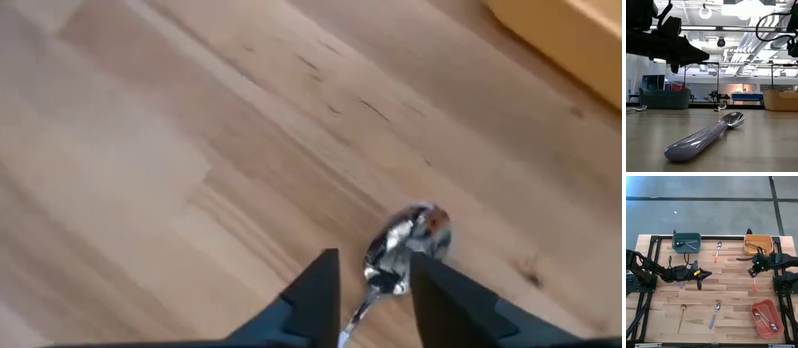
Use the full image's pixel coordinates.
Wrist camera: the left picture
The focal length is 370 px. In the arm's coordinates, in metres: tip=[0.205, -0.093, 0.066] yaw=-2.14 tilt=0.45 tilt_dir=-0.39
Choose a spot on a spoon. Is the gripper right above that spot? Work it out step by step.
Spoon: pixel (408, 238)
Going straight down, the gripper lands at: (382, 253)
Offset right in the image ≈ 0.012 m
Offset up in the image ≈ 0.007 m
Image right, in the arm's axes = (cos(yaw), sin(yaw)) = (cos(-2.14), sin(-2.14)) = (-0.539, -0.842)
Image up, in the arm's axes = (-sin(yaw), cos(yaw)) = (0.842, -0.539)
Move = offset right × image right + offset up × image up = 0.012 × (-0.539, -0.842) + 0.007 × (0.842, -0.539) = (-0.001, -0.014) m
Target = tip + move = (0.205, -0.093) + (-0.001, -0.014) = (0.204, -0.107) m
Length of the move = √((-0.001)² + (-0.014)²) = 0.014 m
Lined up (within 0.02 m)? 0.014 < 0.02, so yes
